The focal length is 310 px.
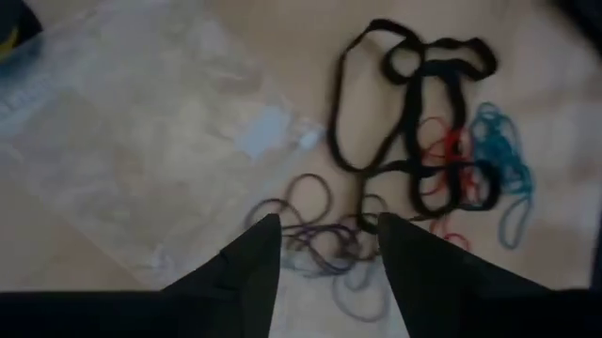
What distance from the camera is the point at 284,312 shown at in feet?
0.71

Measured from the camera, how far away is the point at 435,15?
1.054ft

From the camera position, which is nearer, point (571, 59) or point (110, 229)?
point (110, 229)

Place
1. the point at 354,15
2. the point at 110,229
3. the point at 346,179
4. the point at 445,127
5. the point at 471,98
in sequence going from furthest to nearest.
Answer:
the point at 471,98
the point at 445,127
the point at 354,15
the point at 346,179
the point at 110,229

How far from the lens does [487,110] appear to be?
0.33 meters

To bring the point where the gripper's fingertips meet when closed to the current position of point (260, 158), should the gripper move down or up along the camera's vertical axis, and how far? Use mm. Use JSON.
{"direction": "up", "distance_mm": 29}

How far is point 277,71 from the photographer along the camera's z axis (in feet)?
0.79

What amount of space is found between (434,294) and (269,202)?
0.16 meters

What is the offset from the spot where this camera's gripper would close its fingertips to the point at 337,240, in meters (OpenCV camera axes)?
(0.017, 0.035, 0.130)

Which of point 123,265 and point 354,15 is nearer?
point 123,265

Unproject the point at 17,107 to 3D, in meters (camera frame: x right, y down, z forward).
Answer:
(-0.164, -0.037, 0.173)

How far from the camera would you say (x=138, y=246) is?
0.19 metres

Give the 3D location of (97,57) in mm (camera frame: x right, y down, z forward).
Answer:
(-131, -73, 192)

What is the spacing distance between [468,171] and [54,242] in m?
0.33

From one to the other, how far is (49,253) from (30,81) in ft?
0.33

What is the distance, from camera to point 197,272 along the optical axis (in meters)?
0.06

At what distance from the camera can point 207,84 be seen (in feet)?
0.71

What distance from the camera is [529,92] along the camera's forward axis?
14.48 inches

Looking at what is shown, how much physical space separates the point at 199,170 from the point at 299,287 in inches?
4.35

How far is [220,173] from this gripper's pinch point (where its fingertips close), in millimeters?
124

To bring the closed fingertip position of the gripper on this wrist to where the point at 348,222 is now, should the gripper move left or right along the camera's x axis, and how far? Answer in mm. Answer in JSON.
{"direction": "right", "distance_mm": 27}

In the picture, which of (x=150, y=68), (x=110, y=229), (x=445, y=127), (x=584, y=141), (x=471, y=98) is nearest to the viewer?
(x=110, y=229)

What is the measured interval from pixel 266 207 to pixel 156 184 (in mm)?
75

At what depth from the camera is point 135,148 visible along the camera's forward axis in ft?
0.64

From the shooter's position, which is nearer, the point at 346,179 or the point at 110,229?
the point at 110,229

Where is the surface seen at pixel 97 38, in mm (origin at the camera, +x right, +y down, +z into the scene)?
(-132, -86, 194)

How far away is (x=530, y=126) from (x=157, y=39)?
1.326 feet
